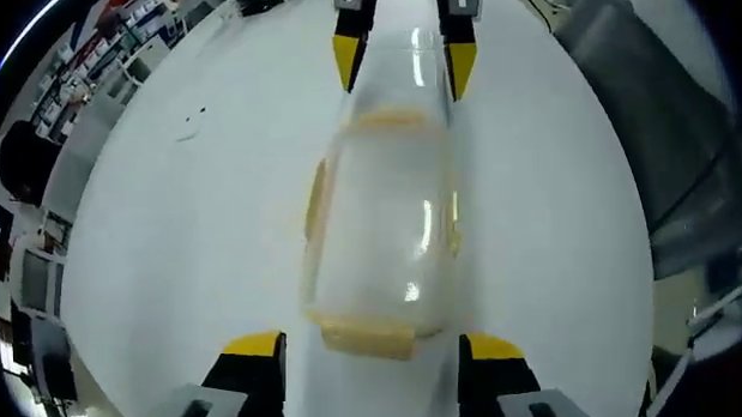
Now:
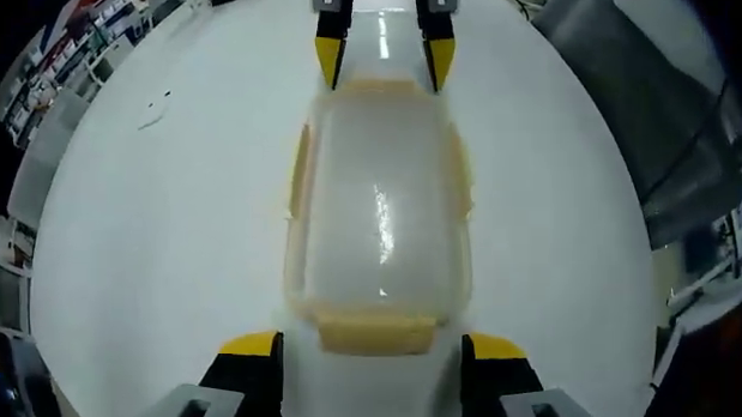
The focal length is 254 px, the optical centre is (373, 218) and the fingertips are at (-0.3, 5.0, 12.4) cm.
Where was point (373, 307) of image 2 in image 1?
[372, 318]
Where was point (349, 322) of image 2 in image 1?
[349, 329]
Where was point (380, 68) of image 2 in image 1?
[397, 98]
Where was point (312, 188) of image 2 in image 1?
[327, 213]
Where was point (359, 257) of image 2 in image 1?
[364, 273]
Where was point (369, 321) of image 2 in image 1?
[366, 329]
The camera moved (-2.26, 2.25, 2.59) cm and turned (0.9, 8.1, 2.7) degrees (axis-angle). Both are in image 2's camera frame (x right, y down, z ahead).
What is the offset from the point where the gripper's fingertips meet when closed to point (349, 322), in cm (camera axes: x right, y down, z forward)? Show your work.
Match in image 1: (349, 329)
Lens distortion: small
Corrected for the turn = (349, 329) rotated by (-0.9, -8.1, -2.7) degrees = (317, 338)
Disparity in x = 317 - 349 = -32 px
Pixels from centre = 317 - 373 = -56 px
Depth = (focal length * move right - pixels from centre * move ahead) / disparity = (254 * (-2.26) - (-56) * 2.59) / (-32) = (-574.04 - (-145.04)) / (-32) = -429 / (-32) = 13.4 cm
Right of the camera: about -1.4 cm
Down from the camera: about 5.9 cm
From the fingertips = (right, down, depth) - fingertips = (-1.4, 5.9, 13.4) - (-0.3, 5.0, 12.4) = (-1.1, 0.9, 1.0) cm
Would closing now pinch that exact spot? maybe
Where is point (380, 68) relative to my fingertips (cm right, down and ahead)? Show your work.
Match in image 1: (397, 98)
Lens distortion: too large to triangulate
Depth by eye: about 21.6 cm
Right of the camera: about 0.7 cm
Down from the camera: about -14.5 cm
From the fingertips = (right, down, depth) - fingertips = (0.7, -14.5, 21.6) - (-0.3, 5.0, 12.4) = (1.0, -19.5, 9.2) cm
Would closing now pinch that exact spot? no
